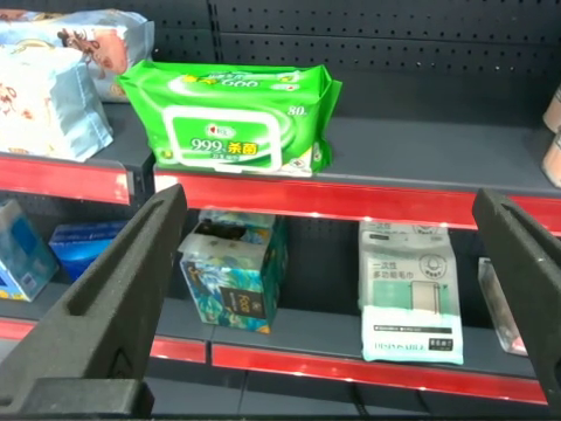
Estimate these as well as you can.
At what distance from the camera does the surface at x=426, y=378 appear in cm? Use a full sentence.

From where the picture was taken, the surface at x=426, y=378 is about 64.0 cm away.

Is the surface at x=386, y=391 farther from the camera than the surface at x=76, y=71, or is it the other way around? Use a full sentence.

Of the pair the surface at x=386, y=391 and the surface at x=76, y=71, the one farther out is the surface at x=386, y=391.

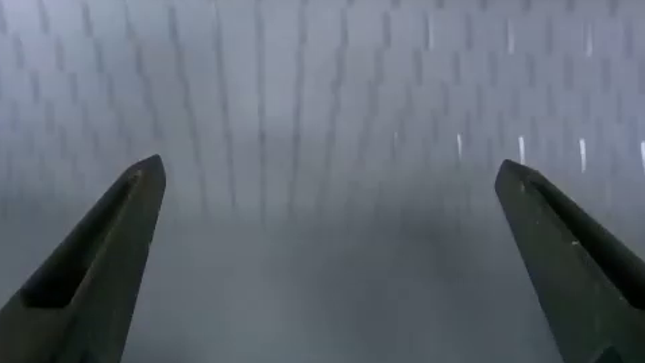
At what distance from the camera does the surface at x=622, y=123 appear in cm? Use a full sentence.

From where the picture was taken, the surface at x=622, y=123 is about 34.0 cm away.

